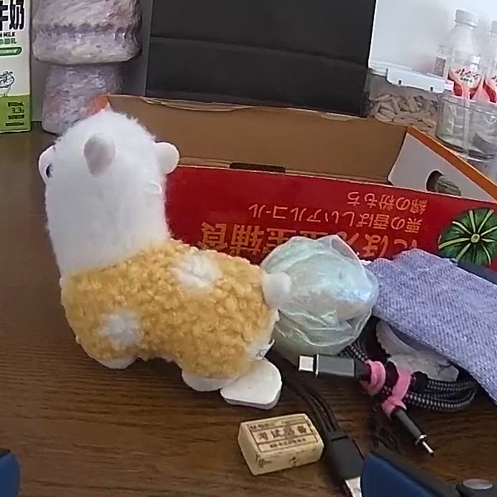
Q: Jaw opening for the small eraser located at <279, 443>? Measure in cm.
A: about 2.3 cm
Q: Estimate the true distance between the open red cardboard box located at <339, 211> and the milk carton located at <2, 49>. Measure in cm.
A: about 47.6 cm
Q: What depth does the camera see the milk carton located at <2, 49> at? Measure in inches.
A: about 22.3 in
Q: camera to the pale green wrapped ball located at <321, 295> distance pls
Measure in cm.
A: about 24.2 cm
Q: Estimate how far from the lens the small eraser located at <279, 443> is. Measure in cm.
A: about 21.5 cm
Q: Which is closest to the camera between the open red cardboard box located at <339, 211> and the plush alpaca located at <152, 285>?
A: the plush alpaca
